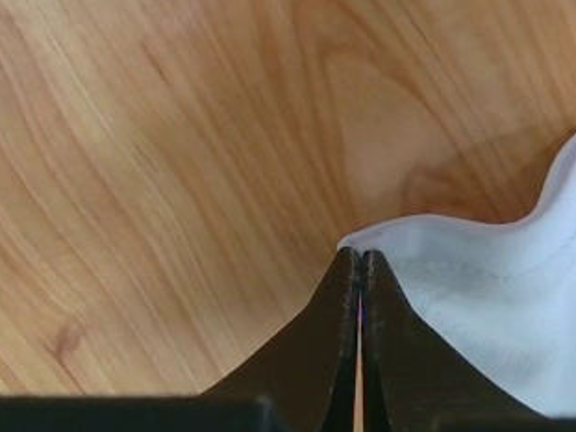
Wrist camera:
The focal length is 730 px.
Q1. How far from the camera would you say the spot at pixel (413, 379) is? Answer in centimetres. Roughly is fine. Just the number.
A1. 8

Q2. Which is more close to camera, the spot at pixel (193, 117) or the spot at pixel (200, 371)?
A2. spot at pixel (193, 117)

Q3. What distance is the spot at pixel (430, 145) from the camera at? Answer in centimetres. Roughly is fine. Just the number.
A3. 14

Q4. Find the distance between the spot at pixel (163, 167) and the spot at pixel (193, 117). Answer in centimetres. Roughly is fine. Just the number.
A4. 1

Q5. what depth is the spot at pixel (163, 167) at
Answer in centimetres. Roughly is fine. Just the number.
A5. 14

